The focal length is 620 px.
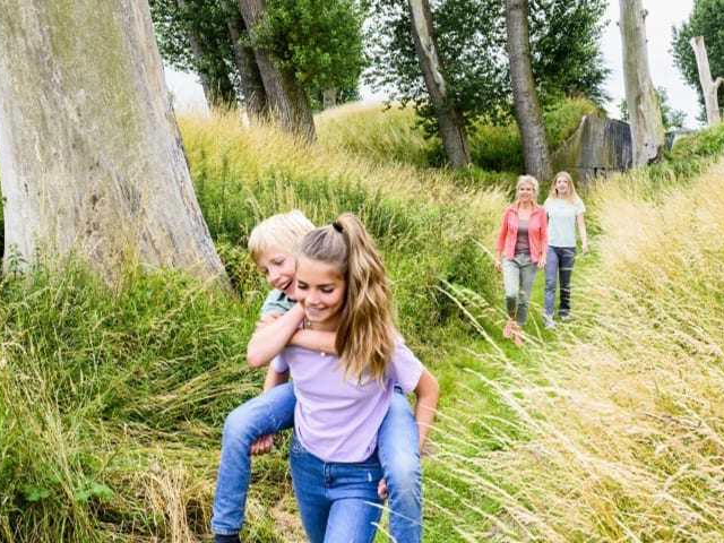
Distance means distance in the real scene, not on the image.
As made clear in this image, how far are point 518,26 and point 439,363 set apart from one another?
34.9 ft

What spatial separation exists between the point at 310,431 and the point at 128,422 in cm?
152

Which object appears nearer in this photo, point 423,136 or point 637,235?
point 637,235

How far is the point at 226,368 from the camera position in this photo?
3.81 meters

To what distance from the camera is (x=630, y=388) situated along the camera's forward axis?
2885mm

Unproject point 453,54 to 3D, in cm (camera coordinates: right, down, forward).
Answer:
(219, -523, 1513)

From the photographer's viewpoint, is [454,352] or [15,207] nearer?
[15,207]

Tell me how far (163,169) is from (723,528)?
3.85m

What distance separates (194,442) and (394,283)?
2.60 meters

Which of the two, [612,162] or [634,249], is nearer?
[634,249]

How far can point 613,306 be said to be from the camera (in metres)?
4.60

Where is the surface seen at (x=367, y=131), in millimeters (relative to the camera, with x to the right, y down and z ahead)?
(138, -3899, 17446)

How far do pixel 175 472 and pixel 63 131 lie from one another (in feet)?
7.88

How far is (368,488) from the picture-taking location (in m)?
2.08

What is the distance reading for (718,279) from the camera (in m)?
4.01

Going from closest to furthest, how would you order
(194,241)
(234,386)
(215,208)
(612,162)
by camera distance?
(234,386) < (194,241) < (215,208) < (612,162)

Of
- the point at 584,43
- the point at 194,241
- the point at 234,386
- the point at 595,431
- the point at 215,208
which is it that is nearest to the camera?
the point at 595,431

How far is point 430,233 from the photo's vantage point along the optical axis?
7216 mm

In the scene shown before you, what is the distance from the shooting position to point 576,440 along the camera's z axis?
2647mm

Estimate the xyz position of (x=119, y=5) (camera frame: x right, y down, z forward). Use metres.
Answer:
(-1.66, -1.82, 4.24)

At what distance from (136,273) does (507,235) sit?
4071 millimetres

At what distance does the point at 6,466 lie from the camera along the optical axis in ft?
7.74

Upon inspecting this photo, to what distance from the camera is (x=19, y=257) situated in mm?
3916
